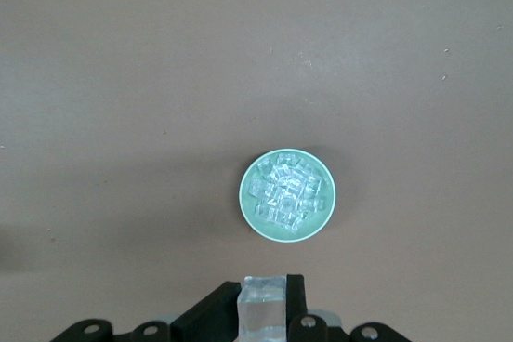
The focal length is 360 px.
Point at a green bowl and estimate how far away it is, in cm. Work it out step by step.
Location: (269, 230)
Opposite edges: (239, 195), (335, 195)
Size in pixels = 335 - 239 = 96 px
Actual size ≈ 13.5 cm
Depth = focal length × actual size / size in pixels = 360 × 13.5 / 96 = 50.6 cm
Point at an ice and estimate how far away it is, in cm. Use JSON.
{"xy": [261, 298], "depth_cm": 14.1}
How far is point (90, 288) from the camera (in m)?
0.578
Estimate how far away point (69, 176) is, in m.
0.544
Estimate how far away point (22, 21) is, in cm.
50.4
